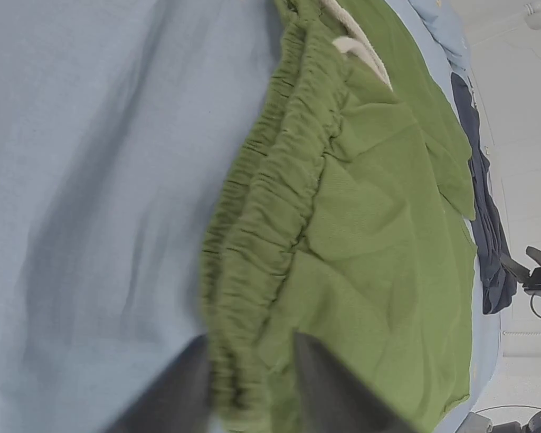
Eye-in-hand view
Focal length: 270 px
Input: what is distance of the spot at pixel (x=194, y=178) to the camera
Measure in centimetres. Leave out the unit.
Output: 10.2
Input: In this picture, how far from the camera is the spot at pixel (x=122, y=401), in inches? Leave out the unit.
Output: 2.9
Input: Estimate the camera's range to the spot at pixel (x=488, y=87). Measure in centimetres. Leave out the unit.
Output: 90.5
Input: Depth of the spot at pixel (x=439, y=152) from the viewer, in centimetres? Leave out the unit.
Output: 23.5
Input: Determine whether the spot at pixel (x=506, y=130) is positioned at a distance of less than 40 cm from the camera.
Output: no
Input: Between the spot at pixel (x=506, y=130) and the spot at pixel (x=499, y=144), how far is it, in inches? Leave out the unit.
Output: 2.6
